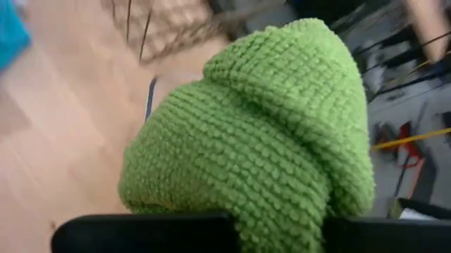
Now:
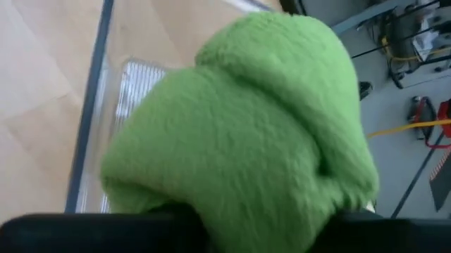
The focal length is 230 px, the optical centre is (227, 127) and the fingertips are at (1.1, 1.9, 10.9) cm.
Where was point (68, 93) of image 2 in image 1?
[105, 144]
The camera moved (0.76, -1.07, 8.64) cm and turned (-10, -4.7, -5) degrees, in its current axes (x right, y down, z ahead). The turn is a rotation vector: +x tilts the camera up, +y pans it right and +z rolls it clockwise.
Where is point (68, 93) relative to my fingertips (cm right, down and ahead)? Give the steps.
In image 1: (105, 144)
Lens distortion: small
Without the rotation = (105, 144) rotated by (10, 4.7, 5) degrees = (128, 94)
Shift in x = 128 - 68 = 60 px
Pixels from centre = 128 - 227 = -99 px
Depth = (focal length × move right - pixels from centre × move ahead) / shift = (230 × 0.76 - (-99) × 8.64) / 60 = (174.8 - (-855.36)) / 60 = 1030.16 / 60 = 17.2 cm
Right of the camera ≈ -12.1 cm
Down from the camera ≈ -2.6 cm
Offset = (right, down, depth) - fingertips = (-12.1, -2.6, 17.2) - (1.1, 1.9, 10.9) = (-13.2, -4.5, 6.3) cm
Is that point where the fingertips would close? no
